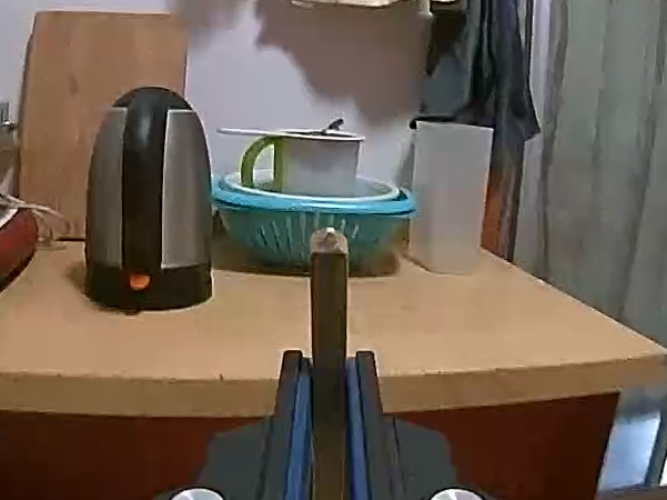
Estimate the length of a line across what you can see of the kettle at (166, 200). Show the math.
True size: about 13.9 cm
Edge pixels: (86, 200), (211, 200)
Size in the image = 211 - 86 = 125 px
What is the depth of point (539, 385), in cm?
63.1
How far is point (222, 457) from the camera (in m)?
0.091
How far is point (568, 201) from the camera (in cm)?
156.4
